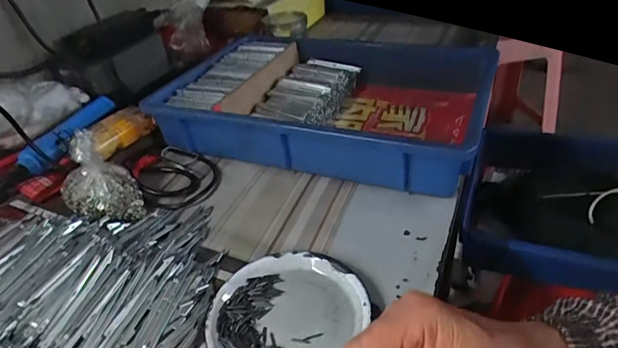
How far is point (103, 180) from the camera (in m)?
0.460
